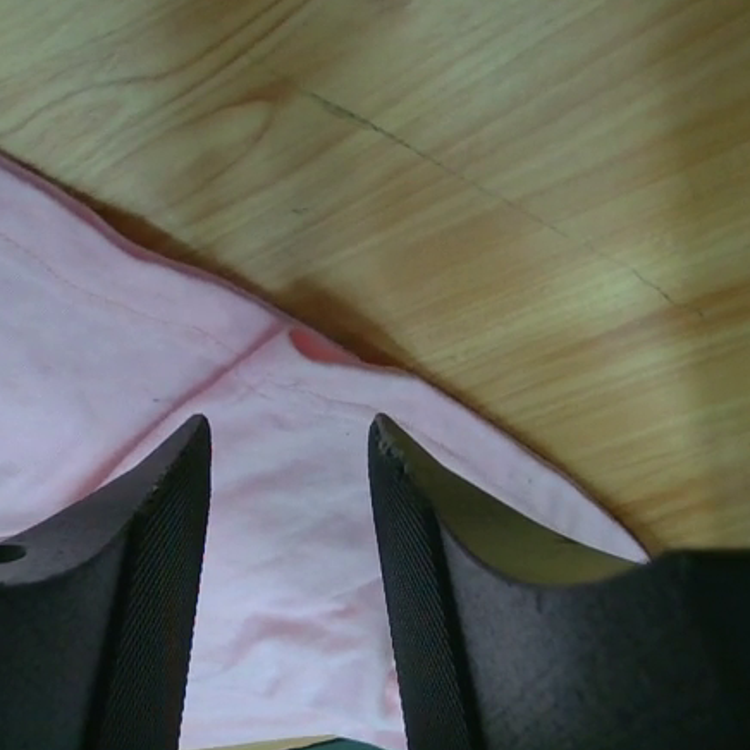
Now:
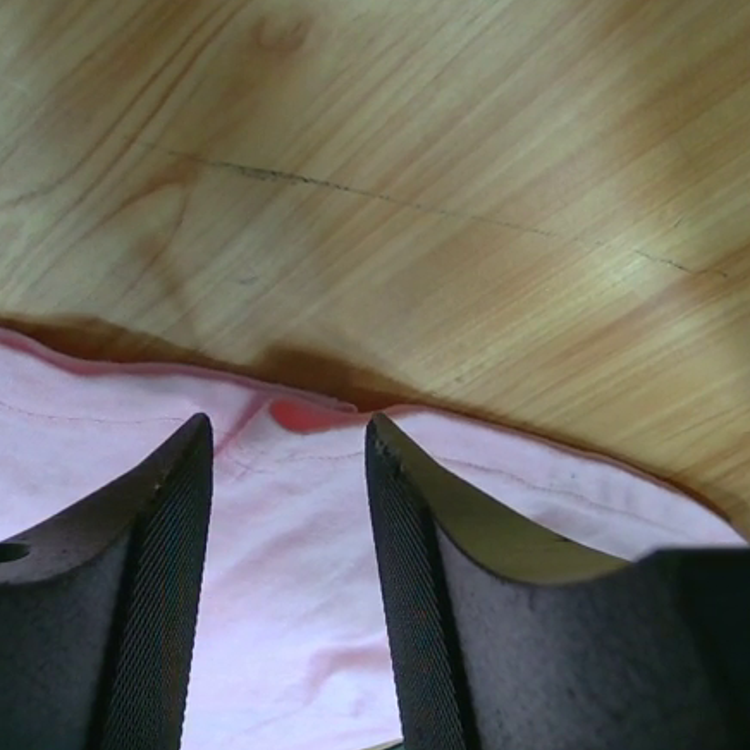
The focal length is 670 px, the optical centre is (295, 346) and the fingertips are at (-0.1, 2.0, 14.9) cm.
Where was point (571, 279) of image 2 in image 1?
[572, 283]
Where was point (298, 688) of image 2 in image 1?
[223, 650]
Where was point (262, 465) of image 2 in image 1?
[265, 388]
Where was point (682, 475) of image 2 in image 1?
[623, 509]
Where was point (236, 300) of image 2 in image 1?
[284, 226]
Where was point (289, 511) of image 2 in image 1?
[273, 449]
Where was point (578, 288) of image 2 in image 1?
[576, 293]
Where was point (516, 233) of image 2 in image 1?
[537, 226]
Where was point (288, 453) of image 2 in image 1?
[292, 380]
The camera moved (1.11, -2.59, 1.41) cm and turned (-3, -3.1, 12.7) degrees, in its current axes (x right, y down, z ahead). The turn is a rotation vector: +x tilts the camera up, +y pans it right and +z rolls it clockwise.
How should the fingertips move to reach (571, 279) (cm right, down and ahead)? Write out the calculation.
Match in image 1: (572, 283)
Lens distortion: small
Corrected for the turn = (572, 283) rotated by (3, 3.1, -12.7) degrees = (592, 180)
Disparity in y = 180 - 279 = -99 px
Pixels from centre = 180 - 346 = -166 px
Depth = (focal length * move down - pixels from centre * move ahead) / disparity = (670 * (-2.59) - (-166) * 1.41) / (-99) = (-1735.3 - (-234.06)) / (-99) = -1501.24 / (-99) = 15.2 cm
Right of the camera = (x - centre x) * depth / focal length = (571 - 295) * 15.2 / 670 = 6.3 cm
Down from the camera = (y - centre y) * depth / focal length = (279 - 346) * 15.2 / 670 = -1.5 cm
From the fingertips = (right, down, depth) - fingertips = (6.3, -1.5, 15.2) - (-0.1, 2.0, 14.9) = (6.4, -3.5, 0.3) cm
Between the fingers? no
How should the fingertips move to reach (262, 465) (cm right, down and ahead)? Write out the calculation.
Match in image 1: (265, 388)
Lens distortion: small
Corrected for the turn = (265, 388) rotated by (3, 3.1, -12.7) degrees = (307, 355)
Disparity in y = 355 - 465 = -110 px
Pixels from centre = 355 - 346 = 9 px
Depth = (focal length * move down - pixels from centre * move ahead) / disparity = (670 * (-2.59) - 9 * 1.41) / (-110) = (-1735.3 - 12.69) / (-110) = -1747.99 / (-110) = 15.9 cm
Right of the camera = (x - centre x) * depth / focal length = (262 - 295) * 15.9 / 670 = -0.8 cm
Down from the camera = (y - centre y) * depth / focal length = (465 - 346) * 15.9 / 670 = 2.8 cm
From the fingertips = (right, down, depth) - fingertips = (-0.8, 2.8, 15.9) - (-0.1, 2.0, 14.9) = (-0.7, 0.8, 1.0) cm
Between the fingers? maybe
